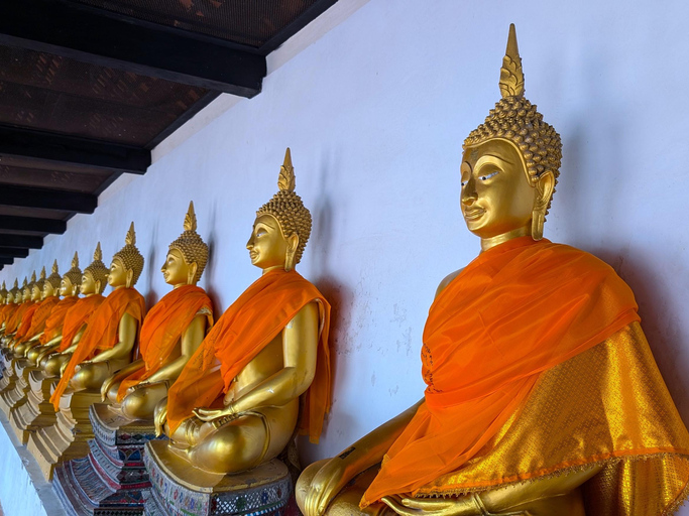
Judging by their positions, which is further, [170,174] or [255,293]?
[170,174]

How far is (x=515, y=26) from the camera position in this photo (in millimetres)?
1742

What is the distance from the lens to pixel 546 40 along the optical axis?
1.64 meters

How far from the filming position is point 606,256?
1.41m

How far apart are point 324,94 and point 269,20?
1.73 ft

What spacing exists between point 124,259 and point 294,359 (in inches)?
97.2

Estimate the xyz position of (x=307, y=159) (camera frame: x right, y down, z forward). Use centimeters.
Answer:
(-17, -43, 268)

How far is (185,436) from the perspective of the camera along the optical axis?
2088mm

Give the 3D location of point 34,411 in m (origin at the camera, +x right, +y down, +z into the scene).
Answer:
(-2.27, 1.13, 4.43)

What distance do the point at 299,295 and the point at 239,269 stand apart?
41.0 inches

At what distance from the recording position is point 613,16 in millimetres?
1453

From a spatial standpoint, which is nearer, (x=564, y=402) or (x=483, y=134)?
(x=564, y=402)

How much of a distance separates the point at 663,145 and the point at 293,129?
1808mm

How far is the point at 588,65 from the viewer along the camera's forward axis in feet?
4.96

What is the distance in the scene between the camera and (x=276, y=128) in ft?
9.72

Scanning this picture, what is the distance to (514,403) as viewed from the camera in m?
1.16

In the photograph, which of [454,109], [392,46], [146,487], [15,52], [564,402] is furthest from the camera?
[15,52]

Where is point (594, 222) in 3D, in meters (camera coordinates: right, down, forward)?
(0.59, -0.09, 1.45)

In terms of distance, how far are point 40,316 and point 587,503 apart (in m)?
6.43

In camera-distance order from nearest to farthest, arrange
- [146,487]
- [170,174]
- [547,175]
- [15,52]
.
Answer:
[547,175]
[146,487]
[15,52]
[170,174]

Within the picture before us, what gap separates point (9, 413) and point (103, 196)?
8.16ft

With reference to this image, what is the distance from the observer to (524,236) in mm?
1384

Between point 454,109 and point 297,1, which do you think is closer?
point 454,109
